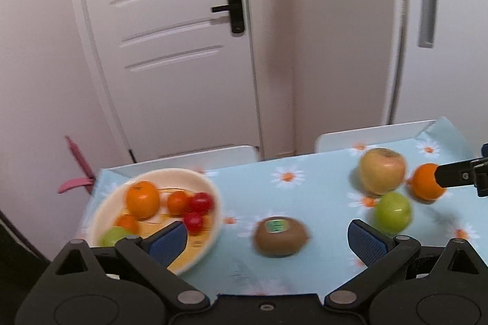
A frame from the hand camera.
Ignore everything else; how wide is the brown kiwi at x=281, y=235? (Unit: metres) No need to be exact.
Somewhere near 0.05 metres.
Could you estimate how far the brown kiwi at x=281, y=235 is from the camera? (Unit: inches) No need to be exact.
I'd say 11 inches.
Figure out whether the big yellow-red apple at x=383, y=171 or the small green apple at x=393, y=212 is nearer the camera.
It's the small green apple.
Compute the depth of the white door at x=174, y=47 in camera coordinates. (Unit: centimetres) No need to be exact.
The white door at x=174, y=47 sits about 105 centimetres away.
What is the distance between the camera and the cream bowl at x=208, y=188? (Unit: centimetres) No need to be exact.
Depth: 35 centimetres.
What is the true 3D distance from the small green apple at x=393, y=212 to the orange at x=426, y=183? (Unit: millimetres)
Approximately 92 millimetres.
